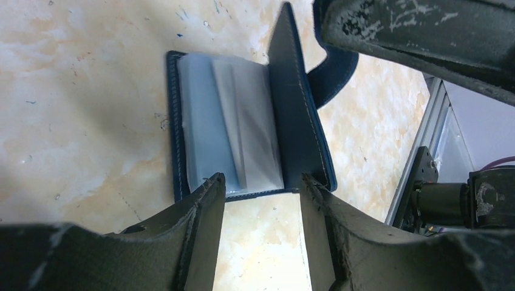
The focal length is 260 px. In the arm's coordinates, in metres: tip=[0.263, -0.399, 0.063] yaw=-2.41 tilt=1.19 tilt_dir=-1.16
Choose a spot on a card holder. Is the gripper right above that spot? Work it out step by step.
Card holder: pixel (305, 153)
Spot straight below the gripper: (235, 182)
Gap right in the picture ≈ 0.020 m
Gap up in the picture ≈ 0.016 m
Picture right, in the arm's axes = (cos(yaw), sin(yaw)) = (cos(-2.41), sin(-2.41)) = (-0.744, -0.668)
Picture up, in the arm's axes = (-sin(yaw), cos(yaw)) = (0.668, -0.744)
Move = gap right * picture right + gap up * picture up = 0.020 * (-0.744, -0.668) + 0.016 * (0.668, -0.744) = (-0.004, -0.025) m
Target = tip + move = (0.263, -0.399) + (-0.004, -0.025) = (0.259, -0.424) m
Distance to move = sqrt((-0.004)^2 + (-0.025)^2) = 0.025 m
Lined up (within 0.02 m)? 0.025 >= 0.02, so no
